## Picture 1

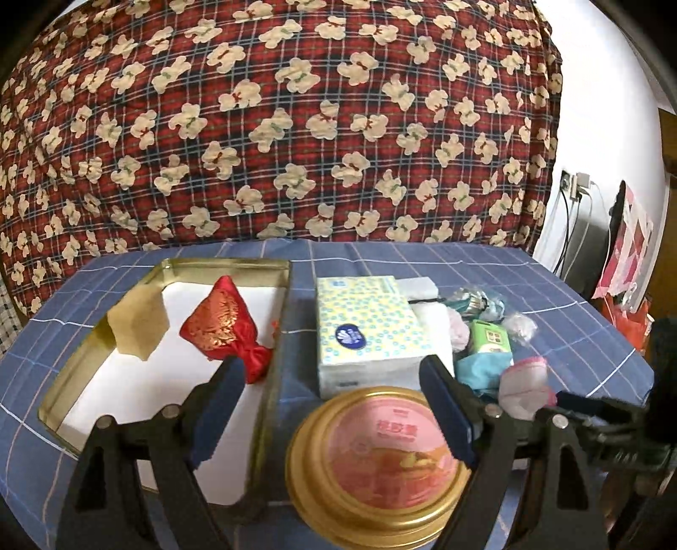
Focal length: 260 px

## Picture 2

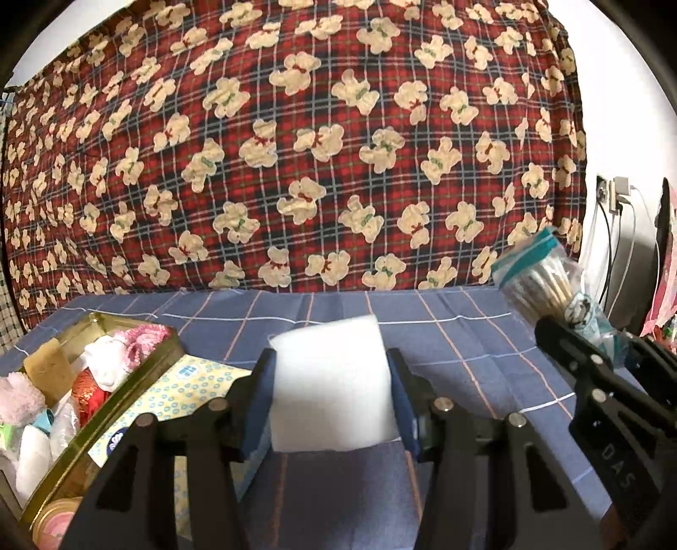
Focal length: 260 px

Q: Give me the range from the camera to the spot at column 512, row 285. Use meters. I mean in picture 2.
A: 0.114 m
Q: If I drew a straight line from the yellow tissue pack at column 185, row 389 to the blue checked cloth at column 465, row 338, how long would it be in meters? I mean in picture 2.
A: 0.312 m
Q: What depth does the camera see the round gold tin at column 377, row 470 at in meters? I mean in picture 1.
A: 0.110 m
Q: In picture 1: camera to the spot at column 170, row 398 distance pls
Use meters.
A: 0.182 m
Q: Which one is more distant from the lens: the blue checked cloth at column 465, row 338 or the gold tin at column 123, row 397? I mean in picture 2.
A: The blue checked cloth
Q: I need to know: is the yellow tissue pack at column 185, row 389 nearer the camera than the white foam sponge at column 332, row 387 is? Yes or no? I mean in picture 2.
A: No
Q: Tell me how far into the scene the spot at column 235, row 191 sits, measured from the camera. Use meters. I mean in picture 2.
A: 0.361 m
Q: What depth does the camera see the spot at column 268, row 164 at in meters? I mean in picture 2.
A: 0.347 m
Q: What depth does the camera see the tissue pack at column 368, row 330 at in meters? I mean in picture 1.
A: 0.209 m
